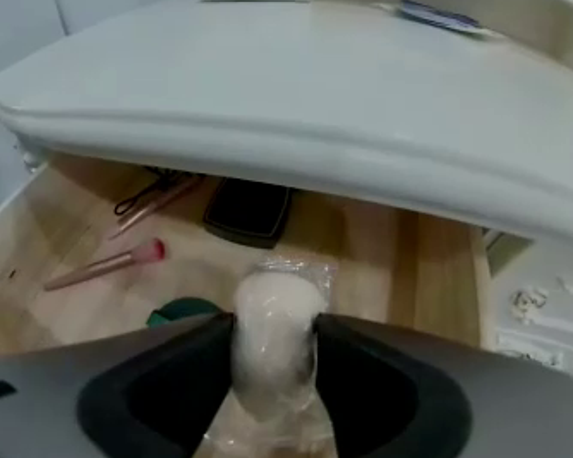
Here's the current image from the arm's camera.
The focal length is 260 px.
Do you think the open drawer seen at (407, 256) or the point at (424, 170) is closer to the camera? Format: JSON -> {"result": "point at (424, 170)"}
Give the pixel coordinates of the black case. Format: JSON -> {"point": [249, 210]}
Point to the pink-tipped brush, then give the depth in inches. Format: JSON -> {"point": [105, 265], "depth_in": 7}
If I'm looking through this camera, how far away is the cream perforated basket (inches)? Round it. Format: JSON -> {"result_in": null}
